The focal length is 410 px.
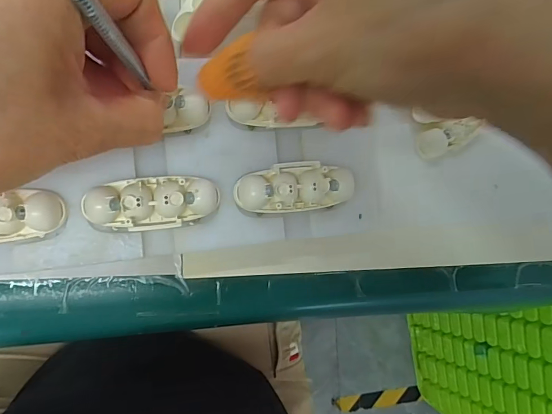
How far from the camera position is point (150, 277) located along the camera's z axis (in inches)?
8.78

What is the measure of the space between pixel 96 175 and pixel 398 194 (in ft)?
0.572

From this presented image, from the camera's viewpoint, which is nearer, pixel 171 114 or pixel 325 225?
pixel 171 114

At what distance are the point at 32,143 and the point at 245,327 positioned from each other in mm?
300

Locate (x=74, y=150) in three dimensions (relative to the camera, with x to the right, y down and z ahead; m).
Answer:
(-0.068, -0.019, 0.136)

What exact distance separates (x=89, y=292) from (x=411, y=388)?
119.2 cm

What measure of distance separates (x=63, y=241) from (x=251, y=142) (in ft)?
0.344

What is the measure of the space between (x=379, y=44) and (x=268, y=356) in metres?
0.329

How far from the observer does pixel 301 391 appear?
0.422 m

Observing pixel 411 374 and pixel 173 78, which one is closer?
pixel 173 78

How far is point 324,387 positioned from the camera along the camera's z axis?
3.730ft

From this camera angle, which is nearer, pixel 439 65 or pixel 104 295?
pixel 439 65

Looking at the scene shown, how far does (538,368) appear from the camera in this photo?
860mm

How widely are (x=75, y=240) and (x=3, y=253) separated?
3.3cm

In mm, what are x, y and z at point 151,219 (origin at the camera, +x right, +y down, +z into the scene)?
(-62, 6, 203)

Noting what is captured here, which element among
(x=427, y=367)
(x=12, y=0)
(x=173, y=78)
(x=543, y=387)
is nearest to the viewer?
(x=12, y=0)

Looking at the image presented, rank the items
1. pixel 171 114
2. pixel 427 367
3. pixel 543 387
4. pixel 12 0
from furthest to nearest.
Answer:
pixel 427 367, pixel 543 387, pixel 171 114, pixel 12 0

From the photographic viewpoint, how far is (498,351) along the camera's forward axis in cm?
93.7

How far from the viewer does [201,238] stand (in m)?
0.212

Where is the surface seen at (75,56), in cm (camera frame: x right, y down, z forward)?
(-6.2, -4.7, 12.5)

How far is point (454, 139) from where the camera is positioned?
0.258 meters

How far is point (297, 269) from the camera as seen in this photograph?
249mm

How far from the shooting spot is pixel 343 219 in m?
0.230
